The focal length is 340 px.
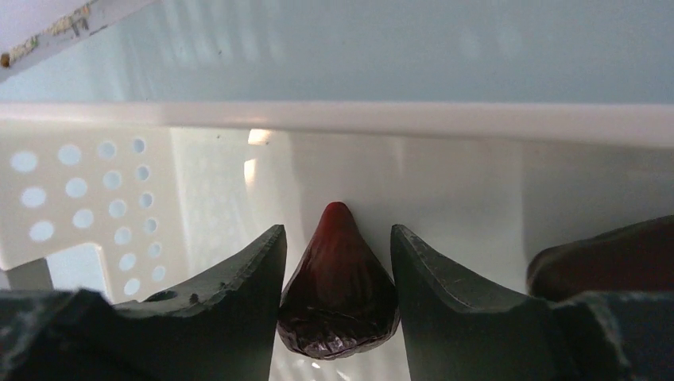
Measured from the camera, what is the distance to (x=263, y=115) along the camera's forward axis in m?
0.071

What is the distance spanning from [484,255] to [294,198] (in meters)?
0.090

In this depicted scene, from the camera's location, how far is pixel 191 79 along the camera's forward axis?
0.180 meters

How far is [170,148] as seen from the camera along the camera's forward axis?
7.46 inches

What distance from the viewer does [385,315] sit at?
0.128 m

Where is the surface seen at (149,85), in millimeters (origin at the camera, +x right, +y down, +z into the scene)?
(-108, -61, 192)

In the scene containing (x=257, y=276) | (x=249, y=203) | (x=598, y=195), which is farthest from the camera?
(x=249, y=203)

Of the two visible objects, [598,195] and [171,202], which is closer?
[598,195]

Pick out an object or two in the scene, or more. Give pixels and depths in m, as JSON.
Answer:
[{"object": "dark maroon pointed toy fruit", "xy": [338, 298], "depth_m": 0.126}]

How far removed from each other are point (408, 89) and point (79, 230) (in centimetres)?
15.9

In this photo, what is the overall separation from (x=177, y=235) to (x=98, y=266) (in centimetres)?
4.4

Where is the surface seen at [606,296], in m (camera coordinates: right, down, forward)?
(0.027, 0.011, 0.035)

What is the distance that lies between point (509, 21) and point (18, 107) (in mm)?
165

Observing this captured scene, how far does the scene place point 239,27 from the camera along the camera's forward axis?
161mm

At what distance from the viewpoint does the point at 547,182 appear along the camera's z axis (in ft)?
0.403

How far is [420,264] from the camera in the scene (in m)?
0.096

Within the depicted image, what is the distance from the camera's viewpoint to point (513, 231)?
132 mm

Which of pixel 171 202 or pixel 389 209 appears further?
pixel 171 202
